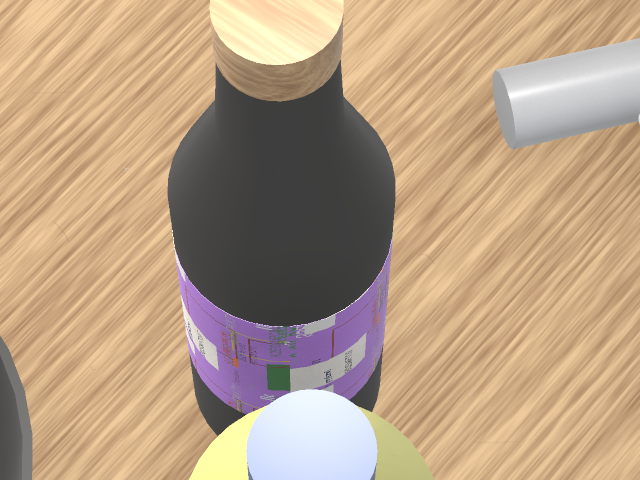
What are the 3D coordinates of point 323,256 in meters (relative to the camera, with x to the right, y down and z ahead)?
(0.001, 0.004, 0.550)

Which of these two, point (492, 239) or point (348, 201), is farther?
point (492, 239)

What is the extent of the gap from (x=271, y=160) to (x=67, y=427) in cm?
19.7

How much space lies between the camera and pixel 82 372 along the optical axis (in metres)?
0.695

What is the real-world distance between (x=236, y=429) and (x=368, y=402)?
131 mm

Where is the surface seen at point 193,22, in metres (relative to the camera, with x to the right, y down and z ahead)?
(-0.044, -0.075, 0.748)

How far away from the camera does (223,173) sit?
0.534 metres

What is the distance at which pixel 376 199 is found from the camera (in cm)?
55.5

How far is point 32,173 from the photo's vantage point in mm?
724

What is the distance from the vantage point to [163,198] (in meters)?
0.720

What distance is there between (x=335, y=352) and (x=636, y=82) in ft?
0.549

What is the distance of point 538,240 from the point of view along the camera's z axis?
0.715 m

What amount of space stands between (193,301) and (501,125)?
6.87 inches

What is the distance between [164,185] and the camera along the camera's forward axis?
2.370 feet

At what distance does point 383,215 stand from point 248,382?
0.278ft

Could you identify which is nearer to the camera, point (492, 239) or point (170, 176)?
point (170, 176)

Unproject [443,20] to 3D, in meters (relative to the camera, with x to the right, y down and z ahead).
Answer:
(0.043, -0.076, 0.749)

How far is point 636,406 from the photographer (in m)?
0.691

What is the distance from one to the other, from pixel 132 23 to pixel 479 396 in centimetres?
17.9

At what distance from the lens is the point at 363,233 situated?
0.555m
